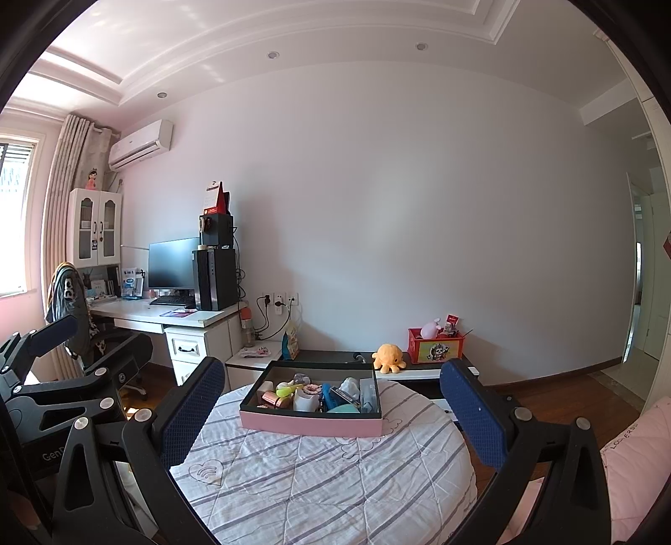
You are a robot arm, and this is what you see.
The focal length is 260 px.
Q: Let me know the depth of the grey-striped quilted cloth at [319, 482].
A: 0.32m.
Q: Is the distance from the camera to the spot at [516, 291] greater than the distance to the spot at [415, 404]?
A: Yes.
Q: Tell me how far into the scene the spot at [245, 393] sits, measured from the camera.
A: 0.59m.
